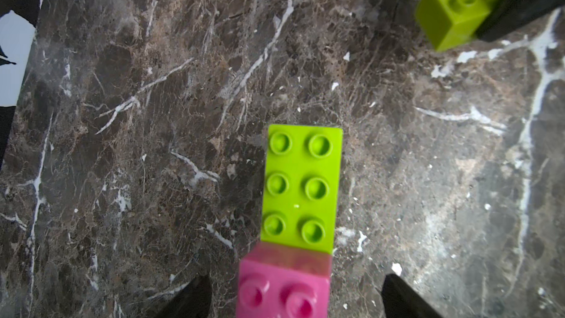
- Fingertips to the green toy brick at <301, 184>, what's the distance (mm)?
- 44 millimetres
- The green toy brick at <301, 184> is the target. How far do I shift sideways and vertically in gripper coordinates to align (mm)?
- right 4 millimetres, up 43 millimetres
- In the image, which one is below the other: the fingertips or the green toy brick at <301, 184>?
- the fingertips
